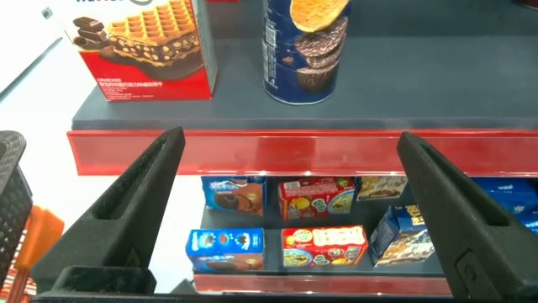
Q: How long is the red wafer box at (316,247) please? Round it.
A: 15 cm
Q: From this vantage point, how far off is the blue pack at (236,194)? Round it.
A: 55 cm
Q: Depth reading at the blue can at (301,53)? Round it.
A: 20 cm
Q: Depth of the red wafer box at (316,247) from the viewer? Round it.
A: 47 cm
